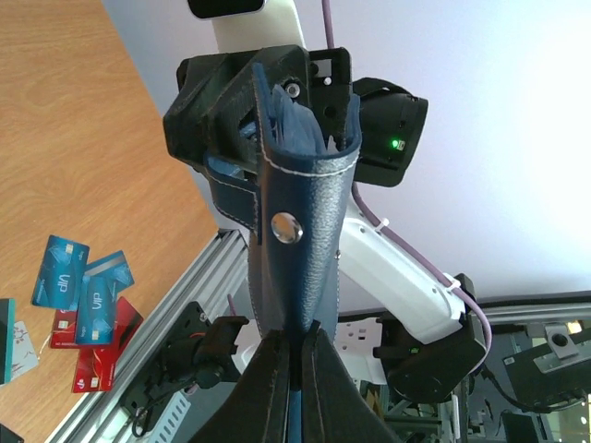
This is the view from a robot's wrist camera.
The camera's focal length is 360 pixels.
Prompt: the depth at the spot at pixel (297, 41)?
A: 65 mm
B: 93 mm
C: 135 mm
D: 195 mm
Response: D

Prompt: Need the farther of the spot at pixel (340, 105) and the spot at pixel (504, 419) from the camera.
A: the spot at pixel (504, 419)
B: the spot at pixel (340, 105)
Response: A

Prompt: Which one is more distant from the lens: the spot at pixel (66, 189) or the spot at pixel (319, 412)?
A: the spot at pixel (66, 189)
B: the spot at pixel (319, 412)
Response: A

